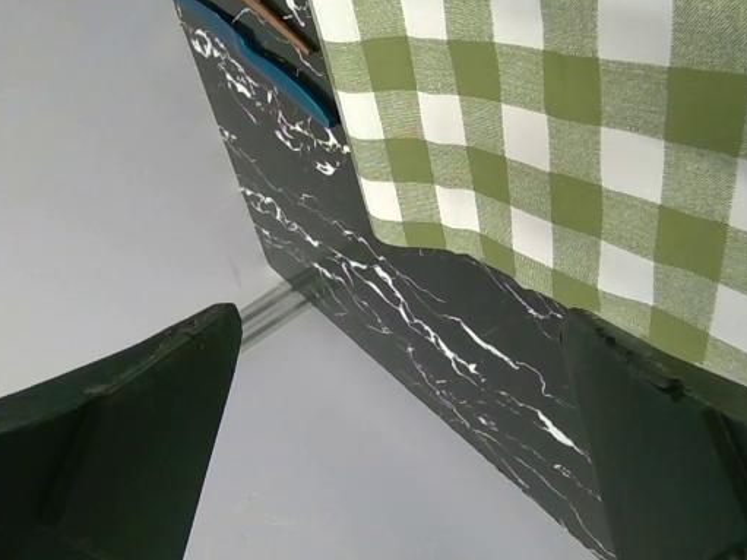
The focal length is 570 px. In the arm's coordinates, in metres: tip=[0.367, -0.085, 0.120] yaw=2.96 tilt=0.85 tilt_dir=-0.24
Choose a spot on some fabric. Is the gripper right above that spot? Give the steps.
Fabric: at (604, 94)
Where the gripper would land: (636, 155)
Gap right in the image ≈ -0.018 m
Gap up in the image ≈ 0.017 m
Image right, in the arm's axes = (cos(yaw), sin(yaw)) = (cos(2.96), sin(2.96)) = (-0.984, 0.181)
Image up, in the arm's axes = (-sin(yaw), cos(yaw)) = (-0.181, -0.984)
Move = gap right × image right + gap up × image up = -0.018 × (-0.984, 0.181) + 0.017 × (-0.181, -0.984) = (0.015, -0.020) m
Target = tip + move = (0.367, -0.085) + (0.015, -0.020) = (0.382, -0.105) m
Length of the move = √(0.015² + (-0.020)²) = 0.025 m
Lined up (within 0.02 m)? 0.025 ≥ 0.02, so no
